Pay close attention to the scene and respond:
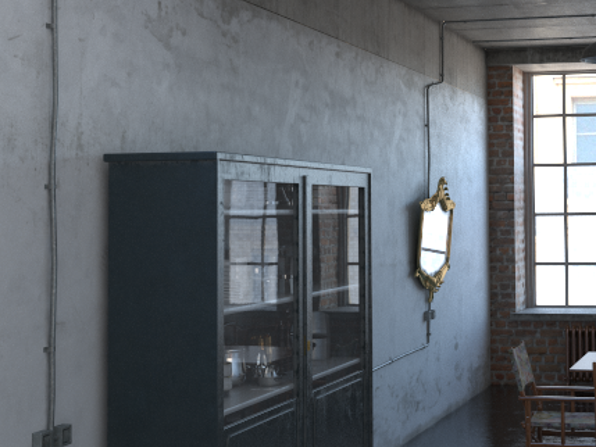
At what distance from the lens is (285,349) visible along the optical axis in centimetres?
659

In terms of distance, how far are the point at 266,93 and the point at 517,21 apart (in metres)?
4.95

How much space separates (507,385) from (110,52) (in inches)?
361

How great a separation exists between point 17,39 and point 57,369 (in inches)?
56.9

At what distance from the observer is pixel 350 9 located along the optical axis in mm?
9426

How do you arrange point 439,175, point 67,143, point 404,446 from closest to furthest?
point 67,143
point 404,446
point 439,175

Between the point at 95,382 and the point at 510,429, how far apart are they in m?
6.21

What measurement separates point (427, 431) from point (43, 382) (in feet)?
21.0

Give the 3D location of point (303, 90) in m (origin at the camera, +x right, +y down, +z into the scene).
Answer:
(0.04, -0.91, 8.46)

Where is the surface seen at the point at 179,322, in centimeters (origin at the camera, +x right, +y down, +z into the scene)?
(-53, 45, 577)

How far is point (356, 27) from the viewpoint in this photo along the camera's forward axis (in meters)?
9.56

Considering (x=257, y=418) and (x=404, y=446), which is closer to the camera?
(x=257, y=418)

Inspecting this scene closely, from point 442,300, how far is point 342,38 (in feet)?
12.3

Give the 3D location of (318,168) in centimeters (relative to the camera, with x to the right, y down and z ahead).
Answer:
(12, -31, 697)

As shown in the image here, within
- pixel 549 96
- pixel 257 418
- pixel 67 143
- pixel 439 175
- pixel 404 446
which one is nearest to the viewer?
pixel 67 143

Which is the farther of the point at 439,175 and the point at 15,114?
the point at 439,175

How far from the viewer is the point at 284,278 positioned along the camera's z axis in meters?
6.57

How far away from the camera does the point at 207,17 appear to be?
7023mm

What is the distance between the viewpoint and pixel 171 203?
5776mm

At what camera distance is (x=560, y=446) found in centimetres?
880

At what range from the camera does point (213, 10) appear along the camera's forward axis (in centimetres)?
709

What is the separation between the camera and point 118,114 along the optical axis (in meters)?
6.09

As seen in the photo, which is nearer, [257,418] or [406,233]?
[257,418]
